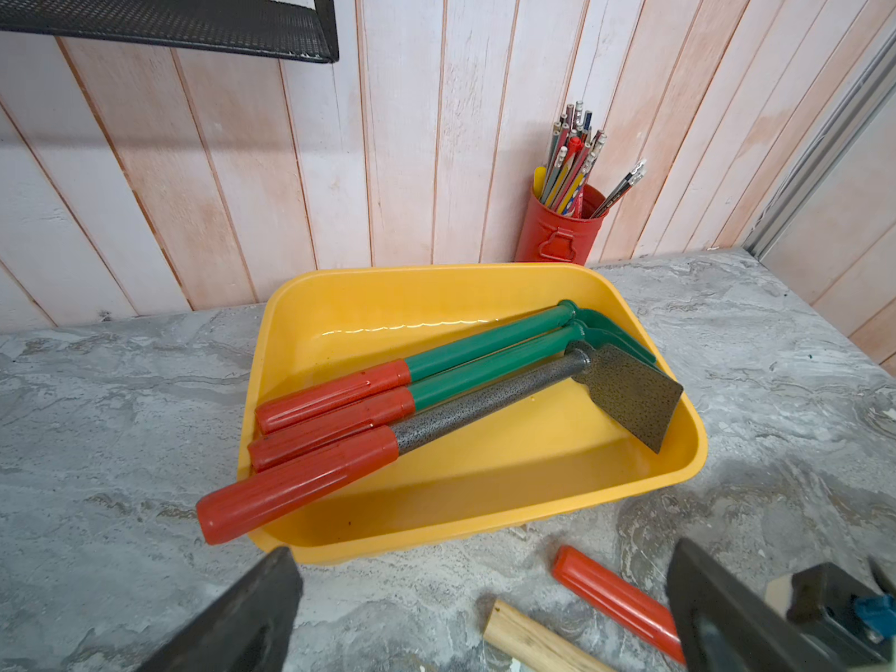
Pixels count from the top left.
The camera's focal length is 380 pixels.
> Suppose the speckled grey shaft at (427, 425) was the goal and the gripper had been traveling to the right as the camera sees it. Has it overshot or stopped short?
Overshot
> Is the statement 'the speckled grey shaft is to the left of the gripper, as the camera sees it' true or false?
True
